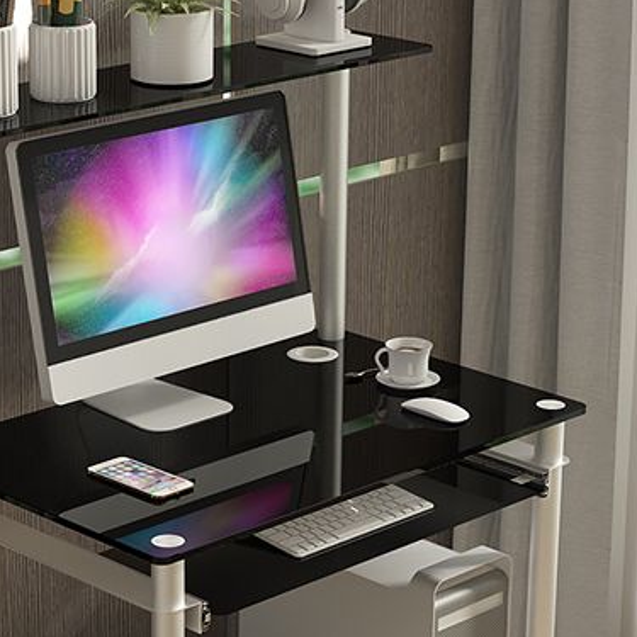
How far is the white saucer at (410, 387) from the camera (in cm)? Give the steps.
Edge pixels: (377, 382), (440, 381)
True size ≈ 9.5 cm
Size in pixels = √((440 - 377)² + (382 - 381)²) = 63 px
Focal length ≈ 3110 px
Depth = focal length · true size / size in pixels = 3110 · 9.5 / 63 = 469.0 cm
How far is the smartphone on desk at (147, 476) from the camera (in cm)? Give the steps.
Edge pixels: (95, 463), (183, 495)
True size ≈ 12.4 cm
Size in pixels = √((183 - 95)² + (495 - 463)²) = 94 px
Depth = focal length · true size / size in pixels = 3110 · 12.4 / 94 = 410.3 cm
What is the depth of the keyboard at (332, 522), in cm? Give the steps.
Edge pixels: (273, 548), (417, 496)
True size ≈ 21.5 cm
Size in pixels = √((417 - 273)² + (548 - 496)²) = 153 px
Depth = focal length · true size / size in pixels = 3110 · 21.5 / 153 = 437.0 cm
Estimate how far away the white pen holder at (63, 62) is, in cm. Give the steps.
Edge pixels: (62, 26), (62, 104)
True size ≈ 10.4 cm
Size in pixels = 104 - 26 = 78 px
Depth = focal length · true size / size in pixels = 3110 · 10.4 / 78 = 414.7 cm
